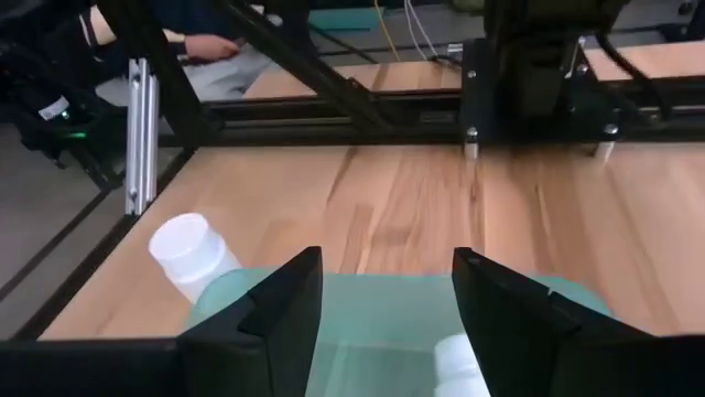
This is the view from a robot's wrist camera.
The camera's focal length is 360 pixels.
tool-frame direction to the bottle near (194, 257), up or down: down
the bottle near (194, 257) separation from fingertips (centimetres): 15
